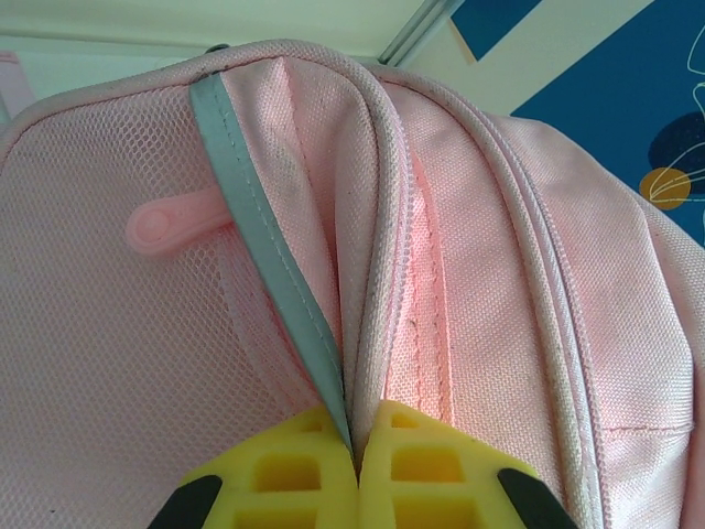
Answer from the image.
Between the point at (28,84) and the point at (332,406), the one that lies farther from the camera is the point at (28,84).
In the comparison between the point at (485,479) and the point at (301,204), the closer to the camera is the point at (485,479).
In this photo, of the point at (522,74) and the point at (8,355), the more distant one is the point at (522,74).
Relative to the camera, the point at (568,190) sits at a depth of 14.7 cm.
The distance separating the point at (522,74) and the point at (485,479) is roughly 77.6 cm.
